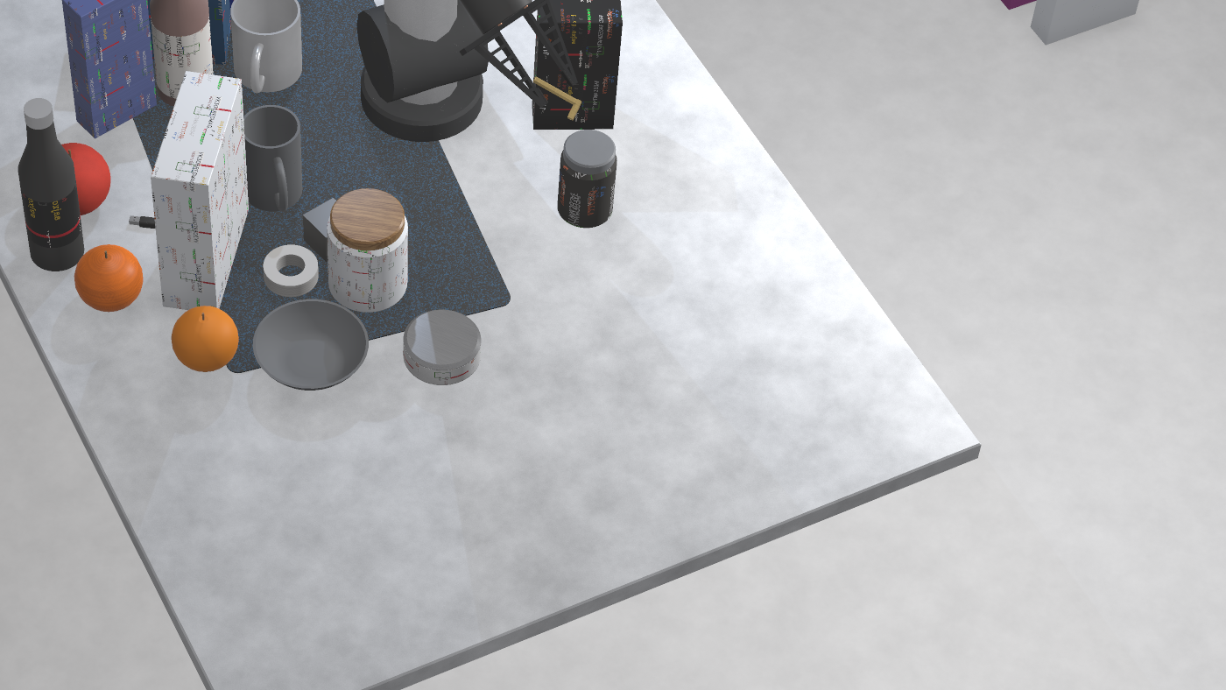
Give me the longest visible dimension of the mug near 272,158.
approx. 0.12 metres

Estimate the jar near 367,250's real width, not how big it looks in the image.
approx. 0.09 metres

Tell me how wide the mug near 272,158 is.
approx. 0.06 metres

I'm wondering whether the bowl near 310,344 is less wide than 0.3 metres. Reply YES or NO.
YES

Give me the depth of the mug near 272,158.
approx. 3.21 metres

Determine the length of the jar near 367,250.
approx. 0.14 metres

